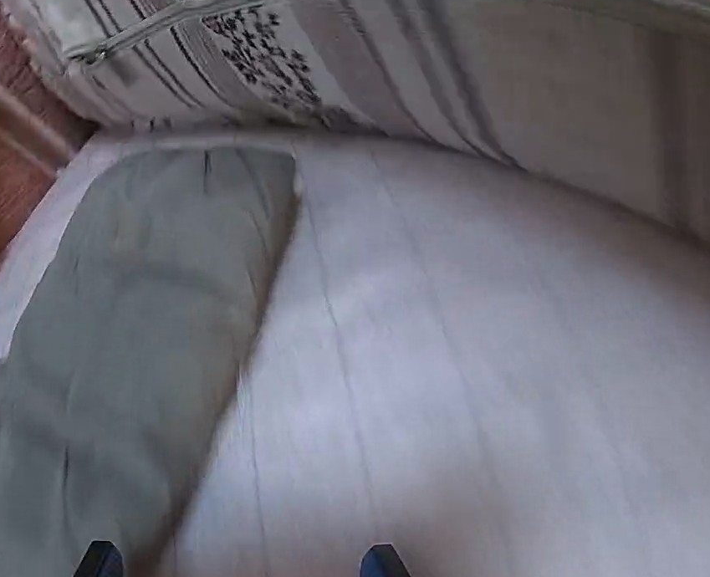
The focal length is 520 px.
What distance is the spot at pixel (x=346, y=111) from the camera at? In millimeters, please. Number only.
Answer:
208
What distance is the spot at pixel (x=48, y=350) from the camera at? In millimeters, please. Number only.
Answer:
180
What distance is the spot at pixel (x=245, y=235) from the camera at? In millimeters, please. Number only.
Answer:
181
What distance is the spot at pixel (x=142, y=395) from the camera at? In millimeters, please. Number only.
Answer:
149
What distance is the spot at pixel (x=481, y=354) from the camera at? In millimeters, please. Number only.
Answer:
145
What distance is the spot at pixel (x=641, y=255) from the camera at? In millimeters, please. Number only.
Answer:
142
